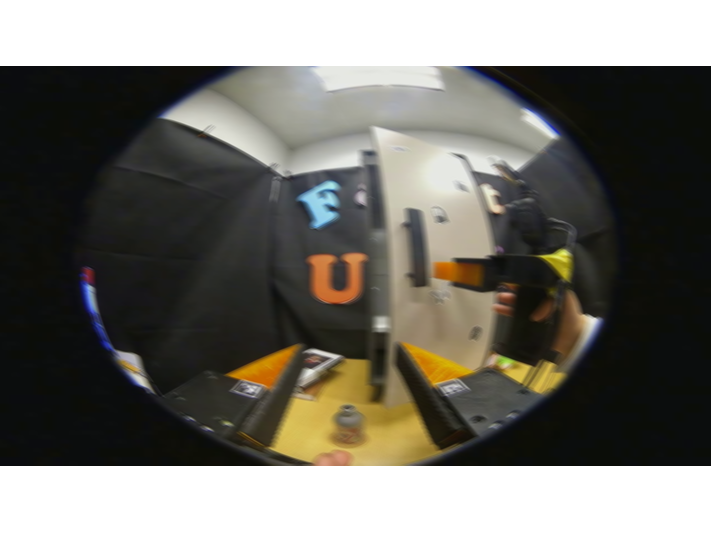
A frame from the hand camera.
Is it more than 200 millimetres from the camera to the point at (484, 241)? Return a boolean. True
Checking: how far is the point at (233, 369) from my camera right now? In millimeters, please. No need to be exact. 609
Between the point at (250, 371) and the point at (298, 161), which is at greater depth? point at (298, 161)
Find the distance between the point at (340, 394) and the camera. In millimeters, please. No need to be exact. 469
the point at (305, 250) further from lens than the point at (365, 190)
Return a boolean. True
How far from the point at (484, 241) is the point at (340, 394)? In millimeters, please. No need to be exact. 716
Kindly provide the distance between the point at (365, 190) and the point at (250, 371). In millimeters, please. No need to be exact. 506
